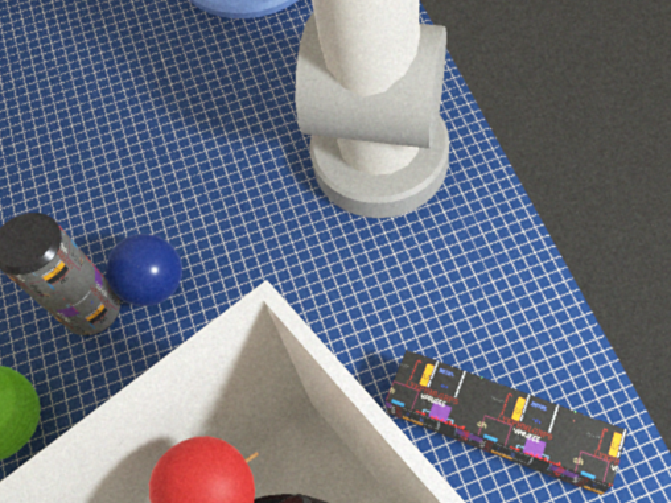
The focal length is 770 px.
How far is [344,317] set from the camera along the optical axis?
683 mm

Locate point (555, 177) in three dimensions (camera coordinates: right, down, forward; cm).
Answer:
(51.1, -17.2, 175.6)

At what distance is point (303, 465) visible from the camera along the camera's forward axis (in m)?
0.623

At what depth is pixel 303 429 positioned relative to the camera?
0.637 m

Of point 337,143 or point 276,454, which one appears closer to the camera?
point 276,454

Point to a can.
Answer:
(54, 272)

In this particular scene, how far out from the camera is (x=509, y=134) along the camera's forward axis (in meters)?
1.824

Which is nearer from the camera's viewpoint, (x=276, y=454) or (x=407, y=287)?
(x=276, y=454)

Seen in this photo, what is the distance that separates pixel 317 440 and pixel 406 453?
238 mm

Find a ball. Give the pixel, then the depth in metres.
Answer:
(144, 269), 0.658 metres

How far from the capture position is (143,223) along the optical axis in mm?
750

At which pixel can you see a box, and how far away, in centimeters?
(506, 423), 58.2 centimeters

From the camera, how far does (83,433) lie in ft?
1.407

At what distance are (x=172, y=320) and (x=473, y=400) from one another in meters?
0.281

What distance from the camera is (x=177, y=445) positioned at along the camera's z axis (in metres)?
0.459

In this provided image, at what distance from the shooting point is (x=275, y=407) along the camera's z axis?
23.35 inches

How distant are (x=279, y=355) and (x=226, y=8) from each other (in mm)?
469

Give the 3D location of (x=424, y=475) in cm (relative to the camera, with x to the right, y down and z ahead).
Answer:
(4.7, 11.8, 39.8)

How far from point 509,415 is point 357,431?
15.0cm
